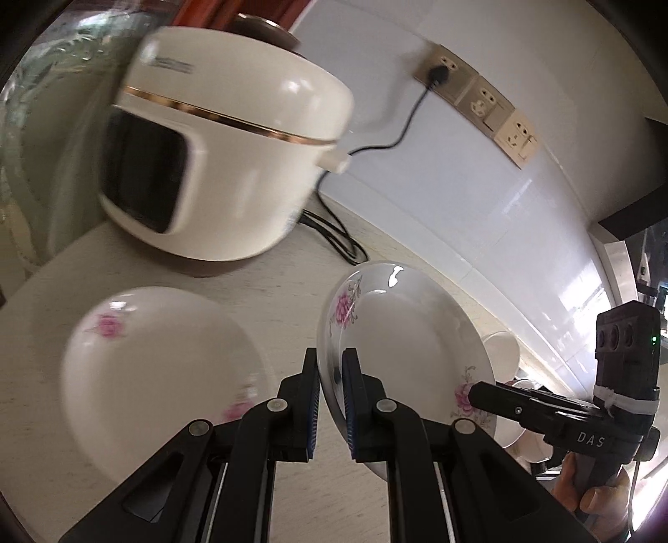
what depth is the spot at pixel (x=303, y=312) at
A rough figure will do. Answer: ~27 cm
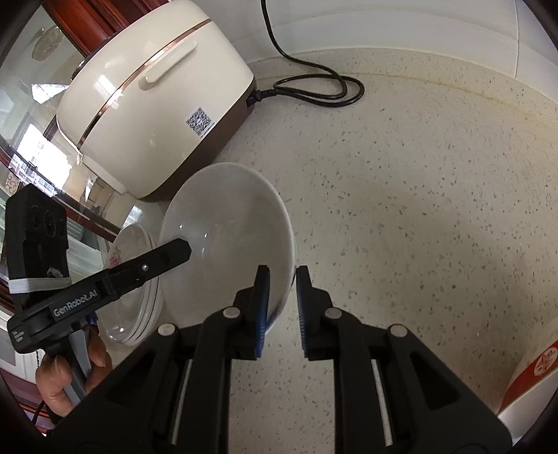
what depth is the spot at pixel (x=389, y=266) at
A rough figure will do. Answer: ~13 cm
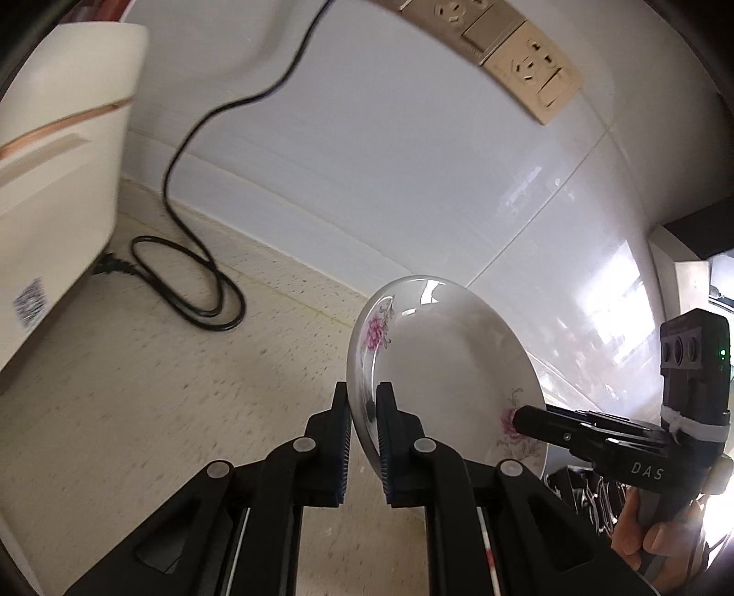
what depth is the spot at pixel (x=420, y=323) at
A rough figure will do. Answer: ~18 cm
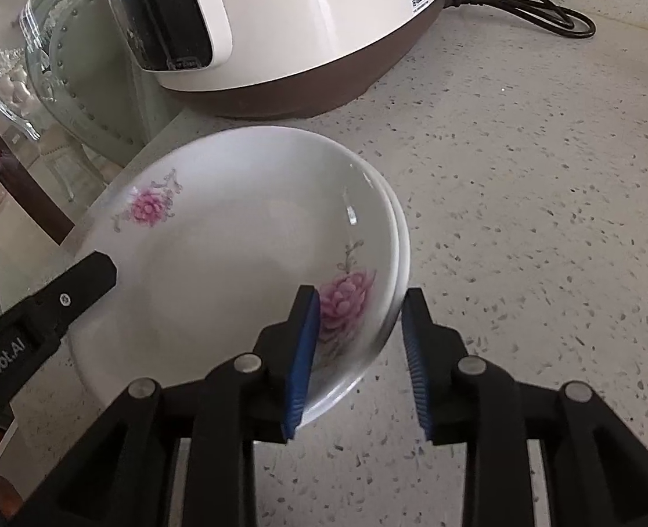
what depth is the spot at pixel (x=297, y=419) at
A rough figure will do. Answer: ~8 cm
